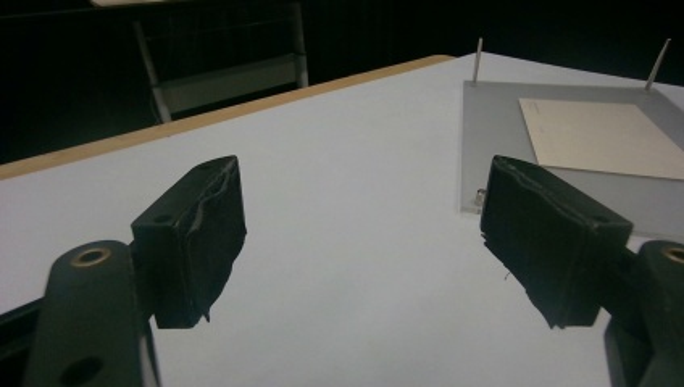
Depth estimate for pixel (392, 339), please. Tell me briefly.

Roughly 18.3 cm.

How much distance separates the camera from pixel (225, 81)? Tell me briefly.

Roughly 179.6 cm from the viewpoint.

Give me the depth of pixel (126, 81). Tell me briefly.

162.4 cm, roughly.

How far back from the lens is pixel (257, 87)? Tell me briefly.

Depth: 193.0 cm.

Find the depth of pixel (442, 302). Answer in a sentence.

Its depth is about 20.3 cm.

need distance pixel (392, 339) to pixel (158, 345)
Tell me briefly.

Approximately 12.4 cm.

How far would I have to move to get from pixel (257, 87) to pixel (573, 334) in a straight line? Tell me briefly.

Roughly 195.9 cm.

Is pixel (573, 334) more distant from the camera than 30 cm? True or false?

False

